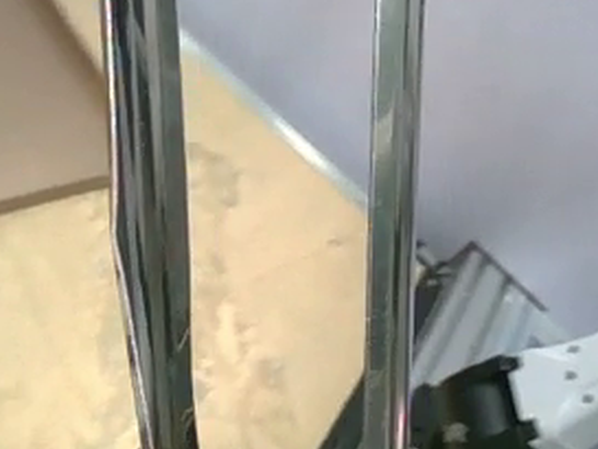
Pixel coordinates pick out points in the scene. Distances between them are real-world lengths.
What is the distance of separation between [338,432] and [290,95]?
0.35m

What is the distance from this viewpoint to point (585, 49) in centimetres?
77.8

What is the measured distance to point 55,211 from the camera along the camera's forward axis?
2.218ft

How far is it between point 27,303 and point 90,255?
66 millimetres

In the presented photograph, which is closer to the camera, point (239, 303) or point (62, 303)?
point (62, 303)

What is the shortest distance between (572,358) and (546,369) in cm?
1.8

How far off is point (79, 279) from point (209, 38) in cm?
34.7

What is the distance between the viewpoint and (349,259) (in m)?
0.82

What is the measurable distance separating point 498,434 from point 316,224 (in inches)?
11.53

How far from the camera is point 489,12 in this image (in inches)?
31.37

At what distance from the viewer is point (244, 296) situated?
0.73m

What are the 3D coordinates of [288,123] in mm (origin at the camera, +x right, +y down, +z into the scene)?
(-10, -95, 926)

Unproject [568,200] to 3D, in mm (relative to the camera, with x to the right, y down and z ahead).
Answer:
(245, -21, 854)

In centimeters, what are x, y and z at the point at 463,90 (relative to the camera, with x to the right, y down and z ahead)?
(14.6, -11.6, 84.2)

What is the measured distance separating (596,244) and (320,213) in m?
0.26

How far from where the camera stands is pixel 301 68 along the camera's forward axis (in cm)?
89.7

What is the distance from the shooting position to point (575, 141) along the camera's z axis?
32.37 inches

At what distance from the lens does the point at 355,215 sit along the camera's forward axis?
85.9 cm

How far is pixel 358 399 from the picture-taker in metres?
0.73
